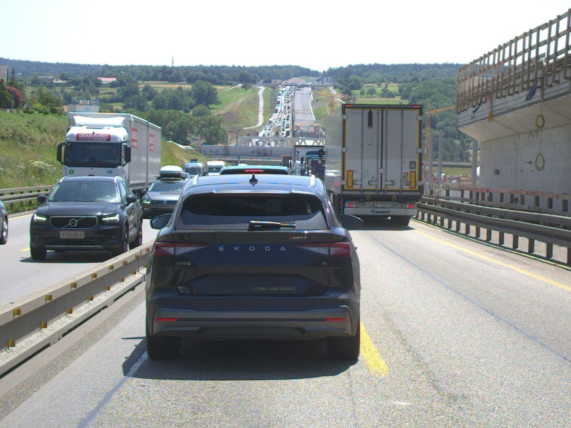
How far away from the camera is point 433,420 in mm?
8865

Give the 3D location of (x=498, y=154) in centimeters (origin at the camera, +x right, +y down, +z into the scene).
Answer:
(973, -268, 6118)

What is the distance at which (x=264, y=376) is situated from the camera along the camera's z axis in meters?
10.7

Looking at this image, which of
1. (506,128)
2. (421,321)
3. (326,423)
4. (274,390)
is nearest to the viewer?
(326,423)

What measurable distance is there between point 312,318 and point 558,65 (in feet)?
105

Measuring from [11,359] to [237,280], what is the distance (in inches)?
76.8

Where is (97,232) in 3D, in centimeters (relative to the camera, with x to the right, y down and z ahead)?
(-372, 37, 2656)

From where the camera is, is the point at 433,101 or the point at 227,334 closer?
the point at 227,334

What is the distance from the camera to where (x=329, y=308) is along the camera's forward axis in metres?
10.4

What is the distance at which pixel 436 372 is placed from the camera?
1106 centimetres

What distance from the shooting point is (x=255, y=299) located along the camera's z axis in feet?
34.0

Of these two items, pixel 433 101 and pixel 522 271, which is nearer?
pixel 522 271

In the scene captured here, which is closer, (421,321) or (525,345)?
(525,345)

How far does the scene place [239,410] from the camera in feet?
29.7

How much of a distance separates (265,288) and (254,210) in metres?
0.61

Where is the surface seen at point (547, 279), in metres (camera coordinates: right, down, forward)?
(4.24, 1.06, 21.62)

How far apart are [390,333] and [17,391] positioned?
492 cm

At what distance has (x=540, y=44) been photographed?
43.6m

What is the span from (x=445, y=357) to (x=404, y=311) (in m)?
4.22

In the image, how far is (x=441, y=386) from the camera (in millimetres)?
10275

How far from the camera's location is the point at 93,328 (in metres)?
14.2

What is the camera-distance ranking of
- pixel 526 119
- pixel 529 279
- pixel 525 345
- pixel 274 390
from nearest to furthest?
1. pixel 274 390
2. pixel 525 345
3. pixel 529 279
4. pixel 526 119

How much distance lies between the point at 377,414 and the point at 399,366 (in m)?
2.52
